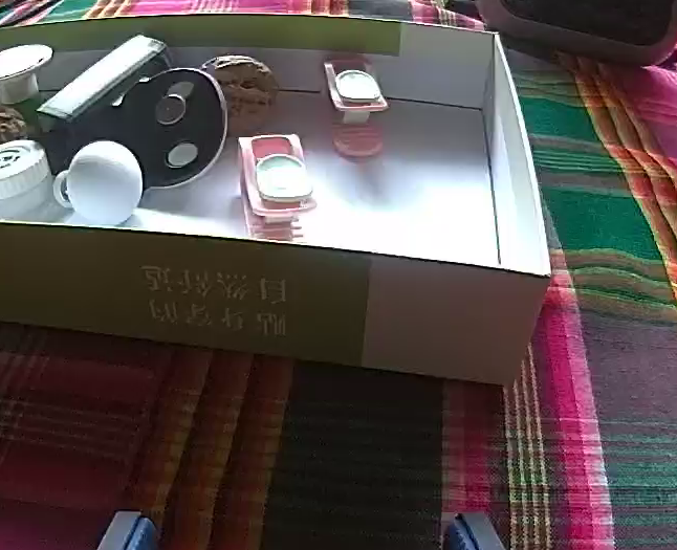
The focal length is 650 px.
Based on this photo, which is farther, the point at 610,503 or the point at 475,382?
the point at 475,382

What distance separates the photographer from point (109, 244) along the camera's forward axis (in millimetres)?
135

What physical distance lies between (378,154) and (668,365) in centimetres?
11.9

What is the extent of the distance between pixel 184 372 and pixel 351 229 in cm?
6.8

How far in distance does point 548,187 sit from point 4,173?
0.183 meters

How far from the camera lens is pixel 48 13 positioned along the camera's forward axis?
1.221 feet

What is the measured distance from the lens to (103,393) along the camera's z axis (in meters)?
0.146

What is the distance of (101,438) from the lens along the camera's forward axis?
136mm

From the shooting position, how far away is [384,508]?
0.415ft

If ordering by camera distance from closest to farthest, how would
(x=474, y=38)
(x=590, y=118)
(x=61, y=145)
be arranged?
(x=61, y=145) → (x=474, y=38) → (x=590, y=118)

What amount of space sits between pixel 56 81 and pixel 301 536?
9.31 inches

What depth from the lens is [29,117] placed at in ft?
0.771

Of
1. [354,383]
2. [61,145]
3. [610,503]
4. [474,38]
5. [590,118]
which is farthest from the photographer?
[590,118]

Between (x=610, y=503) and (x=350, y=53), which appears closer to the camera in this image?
(x=610, y=503)

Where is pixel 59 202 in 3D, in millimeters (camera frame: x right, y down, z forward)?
(-92, -26, 200)

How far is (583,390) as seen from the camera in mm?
152

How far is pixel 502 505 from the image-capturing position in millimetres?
128

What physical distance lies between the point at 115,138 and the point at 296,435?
12.8cm

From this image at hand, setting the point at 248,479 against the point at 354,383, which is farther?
the point at 354,383

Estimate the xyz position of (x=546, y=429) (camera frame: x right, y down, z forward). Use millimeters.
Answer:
(49, 35, 143)

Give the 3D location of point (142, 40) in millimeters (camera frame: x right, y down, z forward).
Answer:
(-76, -96, 238)

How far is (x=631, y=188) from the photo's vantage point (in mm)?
224

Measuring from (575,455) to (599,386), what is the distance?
0.079 ft
